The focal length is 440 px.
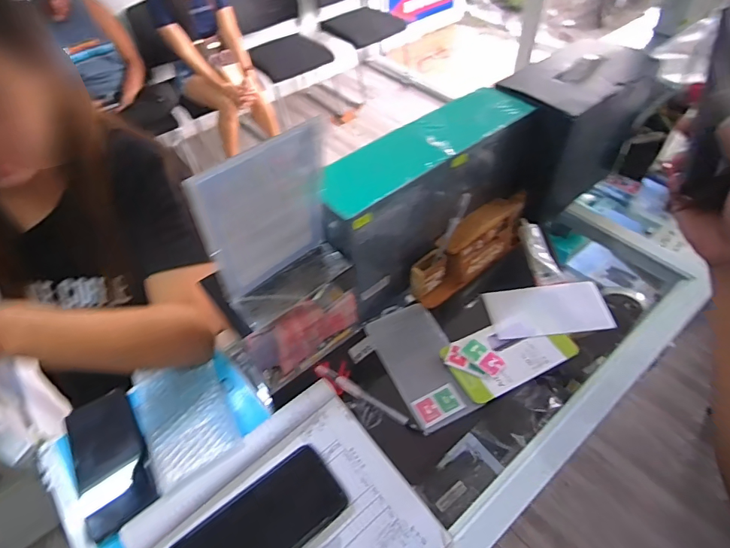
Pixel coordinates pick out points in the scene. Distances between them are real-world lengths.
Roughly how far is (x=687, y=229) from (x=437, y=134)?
29.6cm

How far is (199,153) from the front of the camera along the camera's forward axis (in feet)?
8.213

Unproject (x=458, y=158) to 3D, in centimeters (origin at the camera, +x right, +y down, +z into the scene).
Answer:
(11.3, -14.0, 53.2)

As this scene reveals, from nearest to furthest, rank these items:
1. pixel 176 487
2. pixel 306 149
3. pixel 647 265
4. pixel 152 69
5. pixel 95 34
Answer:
pixel 306 149, pixel 176 487, pixel 647 265, pixel 95 34, pixel 152 69

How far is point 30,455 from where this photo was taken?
50.9 cm

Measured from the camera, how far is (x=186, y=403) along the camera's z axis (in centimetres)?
53.3

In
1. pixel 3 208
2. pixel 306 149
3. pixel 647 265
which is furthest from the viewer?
pixel 647 265

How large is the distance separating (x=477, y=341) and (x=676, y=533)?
1.230 m

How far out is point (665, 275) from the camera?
2.133ft

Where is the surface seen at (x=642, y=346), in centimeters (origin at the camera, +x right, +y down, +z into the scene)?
(44.1, 11.5, 69.6)

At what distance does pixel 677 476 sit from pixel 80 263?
62.05 inches

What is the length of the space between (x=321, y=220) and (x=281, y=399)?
0.235m

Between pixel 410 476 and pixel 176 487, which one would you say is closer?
pixel 176 487

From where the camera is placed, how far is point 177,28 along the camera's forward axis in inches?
80.71

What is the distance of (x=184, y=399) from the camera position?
535 mm

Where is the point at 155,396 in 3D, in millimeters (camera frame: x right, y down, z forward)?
(-253, 148, 531)

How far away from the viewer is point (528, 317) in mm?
583

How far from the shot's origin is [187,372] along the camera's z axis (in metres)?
0.562

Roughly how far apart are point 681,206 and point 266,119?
2343 mm

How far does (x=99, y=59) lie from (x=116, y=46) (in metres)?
0.100

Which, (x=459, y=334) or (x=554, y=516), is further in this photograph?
(x=554, y=516)

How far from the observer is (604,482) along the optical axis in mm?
1304

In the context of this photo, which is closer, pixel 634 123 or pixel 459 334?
pixel 459 334
